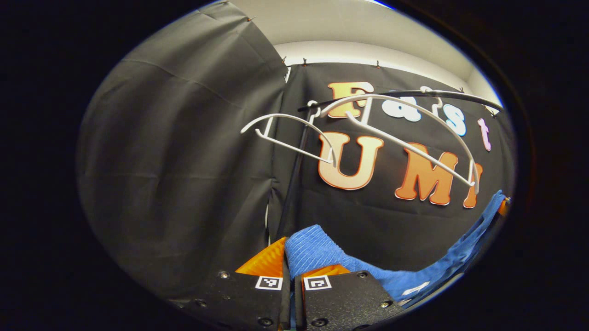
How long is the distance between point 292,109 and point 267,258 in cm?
86.7

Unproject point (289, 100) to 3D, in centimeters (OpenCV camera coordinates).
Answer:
(-2.6, -48.3, 84.0)

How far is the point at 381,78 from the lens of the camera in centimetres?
62.3

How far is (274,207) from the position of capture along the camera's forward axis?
32.21 inches

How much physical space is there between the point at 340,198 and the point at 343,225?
0.15 metres

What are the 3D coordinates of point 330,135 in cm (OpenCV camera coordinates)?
(17.8, -17.8, 69.0)

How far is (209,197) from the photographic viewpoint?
0.50 metres

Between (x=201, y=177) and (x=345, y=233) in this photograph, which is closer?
(x=201, y=177)

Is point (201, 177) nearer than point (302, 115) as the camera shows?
Yes

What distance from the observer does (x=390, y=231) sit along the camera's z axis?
0.52 m

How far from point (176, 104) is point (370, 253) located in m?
1.06

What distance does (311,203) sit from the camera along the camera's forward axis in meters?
0.72

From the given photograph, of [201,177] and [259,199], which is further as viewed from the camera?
[259,199]

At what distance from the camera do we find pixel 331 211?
0.67 m

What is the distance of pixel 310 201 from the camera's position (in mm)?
723

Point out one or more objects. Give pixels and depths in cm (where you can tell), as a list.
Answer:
- blue ribbed garment (321, 253)
- smaller white hanger (290, 133)
- dark rail (414, 94)
- black upright pole (294, 179): 42.2 cm

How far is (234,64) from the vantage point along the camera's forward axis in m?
0.47

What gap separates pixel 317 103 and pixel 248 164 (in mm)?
457
